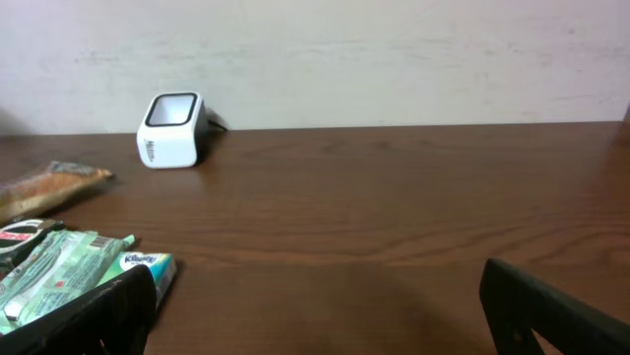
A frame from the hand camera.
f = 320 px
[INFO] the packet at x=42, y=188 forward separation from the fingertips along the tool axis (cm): 26
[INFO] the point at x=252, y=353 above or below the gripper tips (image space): below
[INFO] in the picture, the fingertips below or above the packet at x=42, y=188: below
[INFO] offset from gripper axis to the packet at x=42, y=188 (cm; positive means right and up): (-32, -10)
